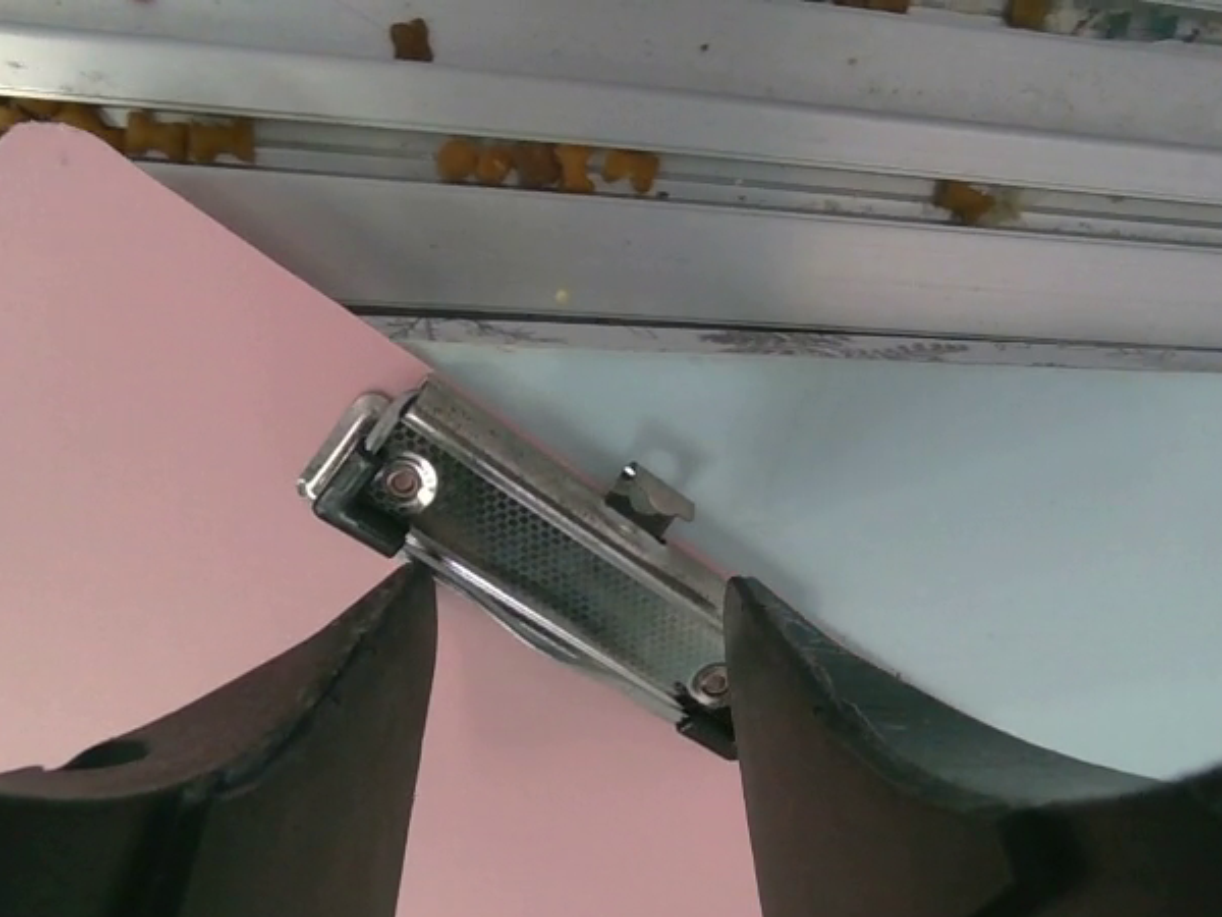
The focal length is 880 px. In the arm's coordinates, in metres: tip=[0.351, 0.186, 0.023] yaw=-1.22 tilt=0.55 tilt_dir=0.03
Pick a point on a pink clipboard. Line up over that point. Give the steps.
Pink clipboard: at (53, 555)
Going straight down, the gripper lands at: (574, 584)
Offset right in the picture ≈ -0.086 m
Offset up in the picture ≈ 0.010 m
Picture right, in the arm's axes = (cos(yaw), sin(yaw)) = (cos(-1.22), sin(-1.22)) = (0.344, -0.939)
Picture up, in the arm's axes = (-sin(yaw), cos(yaw)) = (0.939, 0.344)
Move = offset right × picture right + offset up × picture up = -0.086 × (0.344, -0.939) + 0.010 × (0.939, 0.344) = (-0.020, 0.084) m
Target = tip + move = (0.351, 0.186) + (-0.020, 0.084) = (0.331, 0.270) m
Distance to move = √((-0.020)² + 0.084²) = 0.086 m
Lined up before the move (within 0.02 m)? 0.086 ≥ 0.02, so no
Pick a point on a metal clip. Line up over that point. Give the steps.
Metal clip: at (424, 479)
Going straight down, the gripper lands at: (574, 584)
Offset right in the picture ≈ -0.025 m
Offset up in the picture ≈ 0.021 m
Picture right, in the arm's axes = (cos(yaw), sin(yaw)) = (cos(-1.22), sin(-1.22)) = (0.344, -0.939)
Picture up, in the arm's axes = (-sin(yaw), cos(yaw)) = (0.939, 0.344)
Move = offset right × picture right + offset up × picture up = -0.025 × (0.344, -0.939) + 0.021 × (0.939, 0.344) = (0.011, 0.031) m
Target = tip + move = (0.351, 0.186) + (0.011, 0.031) = (0.362, 0.217) m
Distance to move = √(0.011² + 0.031²) = 0.033 m
Lined up before the move (within 0.02 m)? 0.033 ≥ 0.02, so no
